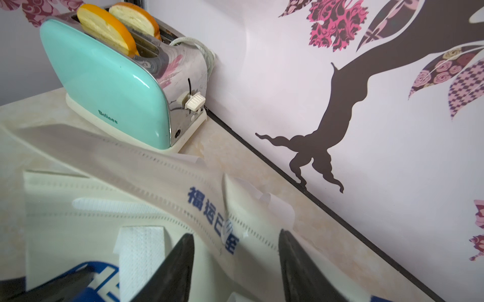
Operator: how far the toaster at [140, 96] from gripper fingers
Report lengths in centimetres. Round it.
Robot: 26 cm
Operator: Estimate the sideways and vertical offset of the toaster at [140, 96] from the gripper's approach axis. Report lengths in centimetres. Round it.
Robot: 15 cm to the left, 3 cm up
